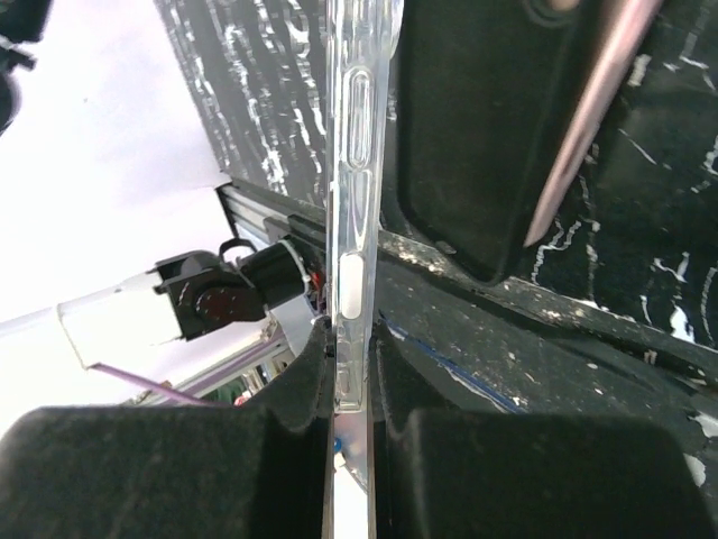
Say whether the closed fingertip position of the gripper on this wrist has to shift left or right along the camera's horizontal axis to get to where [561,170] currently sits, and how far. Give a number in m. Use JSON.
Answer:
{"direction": "right", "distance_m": 0.071}

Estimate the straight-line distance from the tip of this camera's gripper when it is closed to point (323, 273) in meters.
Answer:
0.295

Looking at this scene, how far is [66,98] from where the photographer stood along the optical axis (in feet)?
1.887

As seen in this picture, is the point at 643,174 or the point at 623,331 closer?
the point at 643,174

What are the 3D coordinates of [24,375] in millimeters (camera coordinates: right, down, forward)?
(-286, 87, 371)

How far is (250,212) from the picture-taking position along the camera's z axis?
2.036 ft

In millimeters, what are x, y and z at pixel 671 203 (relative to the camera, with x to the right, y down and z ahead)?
(98, -22, 136)

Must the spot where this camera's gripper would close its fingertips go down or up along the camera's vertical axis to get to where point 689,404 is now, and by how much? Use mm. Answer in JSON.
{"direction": "down", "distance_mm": 30}

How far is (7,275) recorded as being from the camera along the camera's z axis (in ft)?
1.965

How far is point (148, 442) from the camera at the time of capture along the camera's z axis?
0.033 m

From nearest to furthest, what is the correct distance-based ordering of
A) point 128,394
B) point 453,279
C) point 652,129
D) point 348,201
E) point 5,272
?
point 348,201
point 652,129
point 453,279
point 5,272
point 128,394

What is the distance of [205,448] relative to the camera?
0.106ft

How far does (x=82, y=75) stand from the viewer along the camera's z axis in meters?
0.576

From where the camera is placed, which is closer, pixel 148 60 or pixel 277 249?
pixel 277 249

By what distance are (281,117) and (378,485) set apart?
0.362 m

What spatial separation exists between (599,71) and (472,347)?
18.6cm

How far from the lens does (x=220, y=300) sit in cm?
41.1

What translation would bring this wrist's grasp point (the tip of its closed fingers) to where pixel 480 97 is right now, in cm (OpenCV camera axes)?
(4.6, -8.5, 1.3)

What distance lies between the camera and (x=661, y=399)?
175 mm

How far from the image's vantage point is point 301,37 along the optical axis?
0.286 metres

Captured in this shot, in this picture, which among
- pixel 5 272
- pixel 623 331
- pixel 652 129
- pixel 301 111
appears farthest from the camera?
pixel 5 272

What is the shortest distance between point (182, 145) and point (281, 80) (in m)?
0.387

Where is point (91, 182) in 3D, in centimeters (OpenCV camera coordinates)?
(-38.0, -13.0, 61.8)

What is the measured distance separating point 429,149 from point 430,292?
0.390 ft

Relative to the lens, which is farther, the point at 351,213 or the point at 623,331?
the point at 623,331

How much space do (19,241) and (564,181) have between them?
2.277ft

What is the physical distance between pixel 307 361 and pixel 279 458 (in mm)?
66
